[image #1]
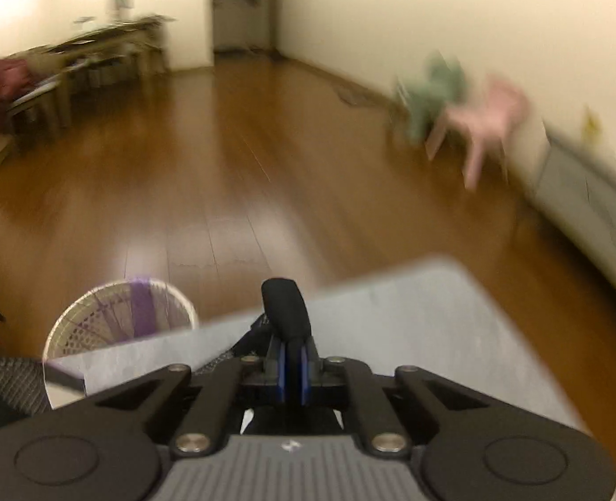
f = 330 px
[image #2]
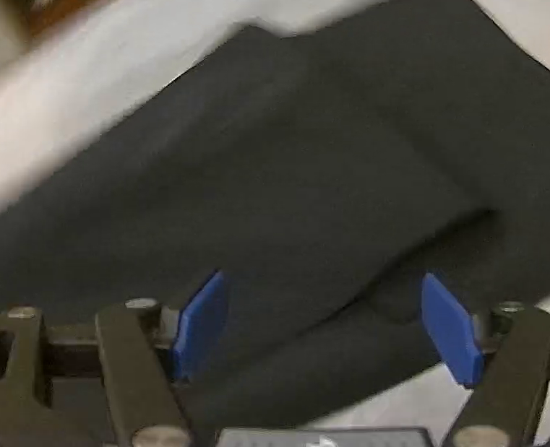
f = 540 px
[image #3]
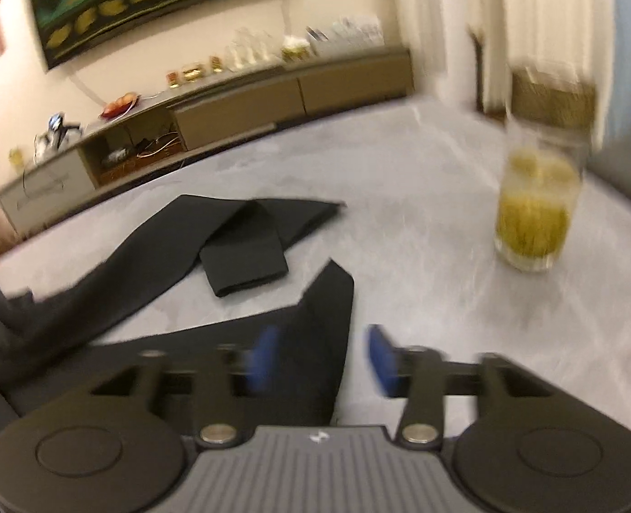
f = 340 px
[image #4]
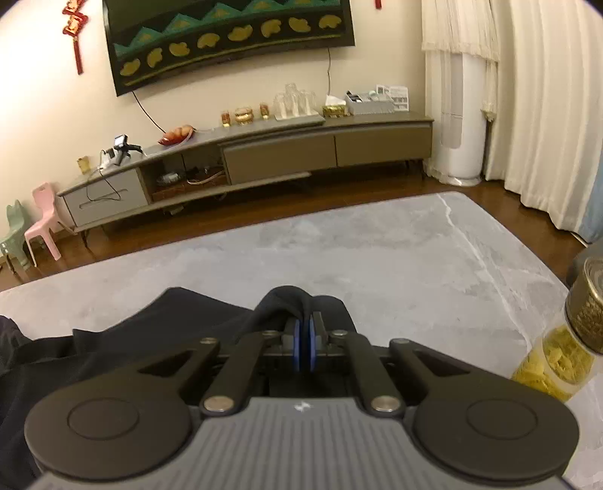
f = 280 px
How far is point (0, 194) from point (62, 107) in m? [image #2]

0.116 metres

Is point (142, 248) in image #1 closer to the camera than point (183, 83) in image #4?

Yes

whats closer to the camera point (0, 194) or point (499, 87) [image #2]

Point (499, 87)

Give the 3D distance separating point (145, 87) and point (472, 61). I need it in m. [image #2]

0.294 metres

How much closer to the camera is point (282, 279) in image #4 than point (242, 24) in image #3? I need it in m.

1.068 metres

